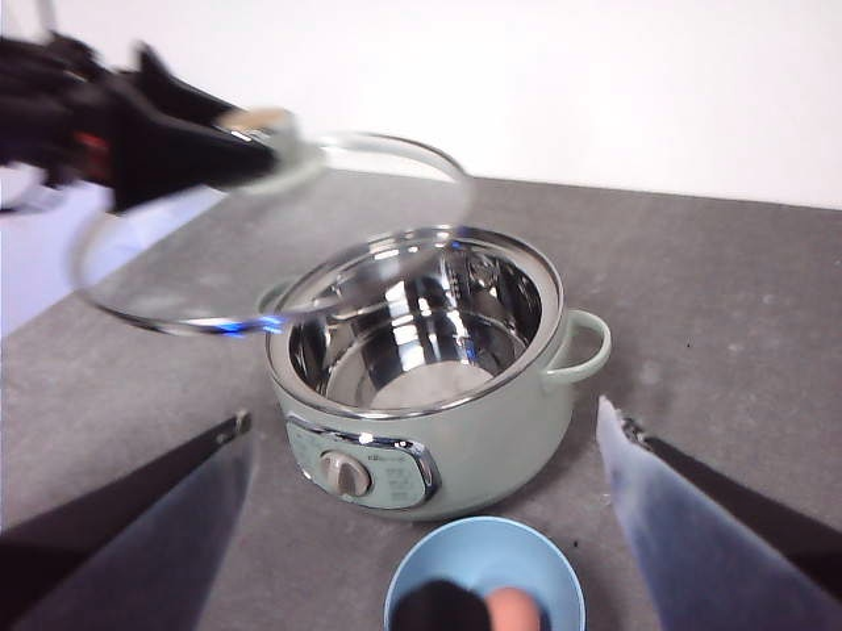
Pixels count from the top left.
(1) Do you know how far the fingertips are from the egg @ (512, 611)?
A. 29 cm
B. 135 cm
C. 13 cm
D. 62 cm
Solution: A
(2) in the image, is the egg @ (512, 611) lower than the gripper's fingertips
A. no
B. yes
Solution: B
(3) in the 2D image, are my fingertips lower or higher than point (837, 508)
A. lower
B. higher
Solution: B
